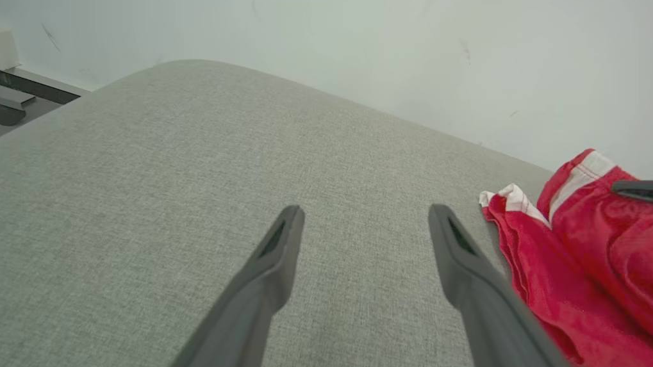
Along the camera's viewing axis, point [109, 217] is 17.9cm out.
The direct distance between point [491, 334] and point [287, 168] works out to 20.2cm.
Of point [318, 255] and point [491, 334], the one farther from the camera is point [318, 255].
